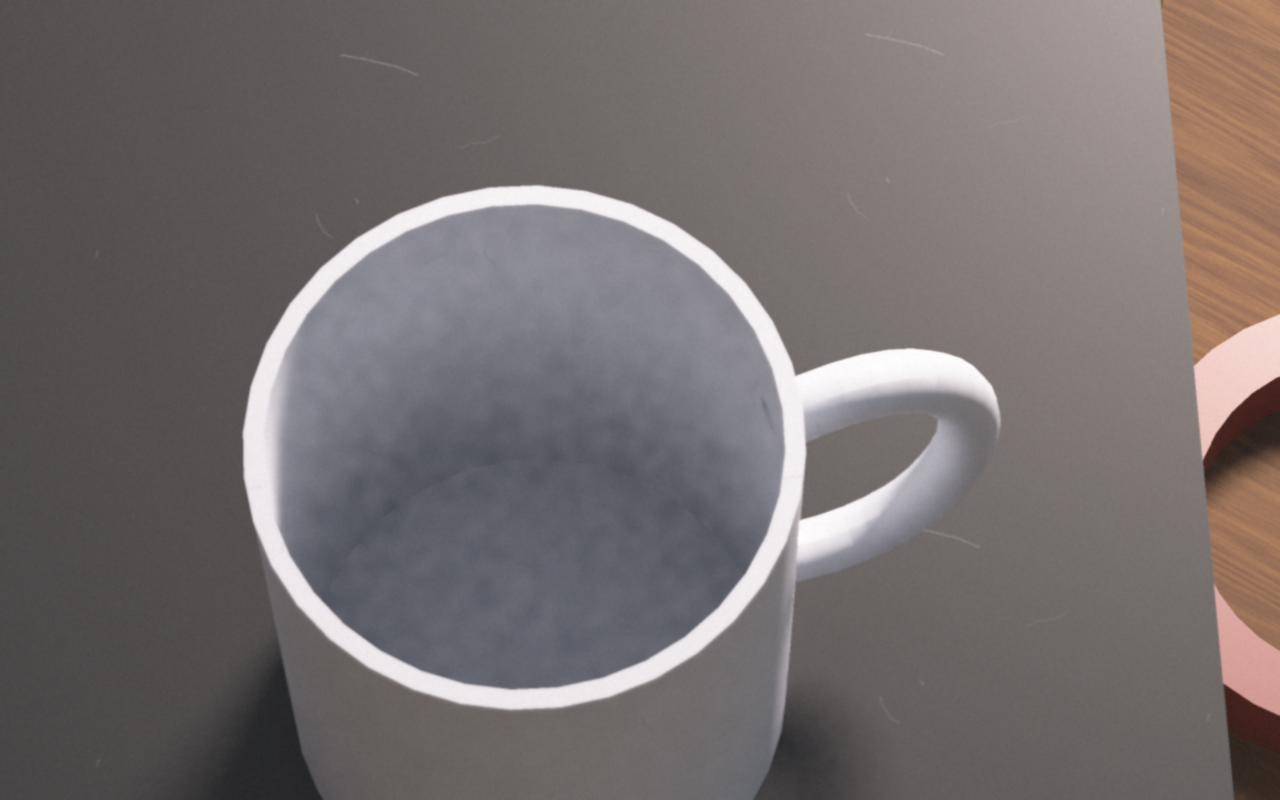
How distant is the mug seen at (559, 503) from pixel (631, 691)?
They're about 13 cm apart.
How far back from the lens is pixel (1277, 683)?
About 108 cm.
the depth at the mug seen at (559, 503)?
85 cm, roughly.
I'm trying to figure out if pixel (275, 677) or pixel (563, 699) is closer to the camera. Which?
Going with pixel (563, 699).
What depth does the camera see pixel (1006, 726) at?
Depth: 84 cm.
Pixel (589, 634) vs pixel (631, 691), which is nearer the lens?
Pixel (631, 691), it seems.
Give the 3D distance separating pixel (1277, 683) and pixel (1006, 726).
Just about 25 cm.
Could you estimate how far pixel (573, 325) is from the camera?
Looks like 80 cm.
